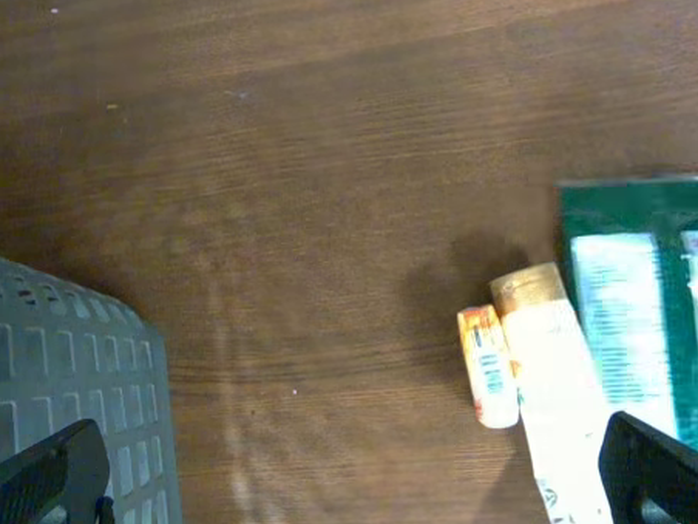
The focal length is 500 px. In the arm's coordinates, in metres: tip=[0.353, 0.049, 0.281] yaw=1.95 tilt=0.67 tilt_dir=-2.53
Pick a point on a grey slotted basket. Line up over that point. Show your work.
Grey slotted basket: pixel (10, 353)
Going straight down, the gripper lands at: (421, 387)
Error right in the image ≈ -0.178 m
Error up in the image ≈ 0.018 m
Image right, in the arm's axes = (cos(yaw), sin(yaw)) = (cos(1.95), sin(1.95)) = (-0.370, 0.929)
Image up, in the arm's axes = (-sin(yaw), cos(yaw)) = (-0.929, -0.370)
Move = error right × image right + error up × image up = -0.178 × (-0.370, 0.929) + 0.018 × (-0.929, -0.370) = (0.049, -0.172) m
New position = tip + move = (0.353, 0.049) + (0.049, -0.172) = (0.402, -0.123) m
Length of the move = √(0.049² + (-0.172)²) = 0.179 m
Lined up before moving (within 0.02 m)? 0.179 ≥ 0.02, so no
